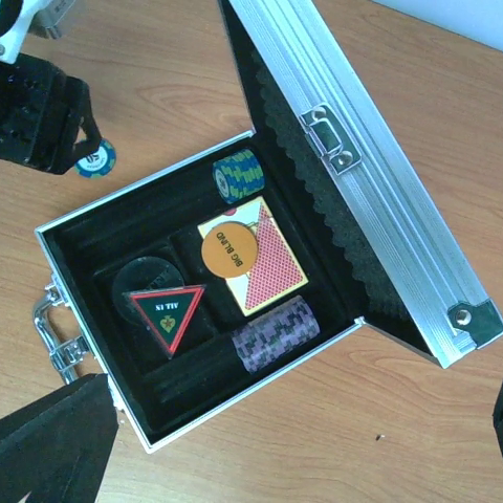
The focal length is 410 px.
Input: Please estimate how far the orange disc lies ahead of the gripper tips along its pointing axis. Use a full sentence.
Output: The along-axis distance from the fingertips to the orange disc works out to 25.3 cm.
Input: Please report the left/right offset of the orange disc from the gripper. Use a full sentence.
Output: Compared with the fingertips, the orange disc sits off to the side by 6.8 cm left.
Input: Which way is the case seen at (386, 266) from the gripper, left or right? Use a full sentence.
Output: In this image, the case sits on the gripper's right.
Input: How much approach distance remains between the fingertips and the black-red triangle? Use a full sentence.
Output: The forward distance from the fingertips along the gripper's axis to the black-red triangle is 22.4 cm.
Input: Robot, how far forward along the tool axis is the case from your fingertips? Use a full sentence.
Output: The approach depth from the fingertips to the case is about 7.5 cm.
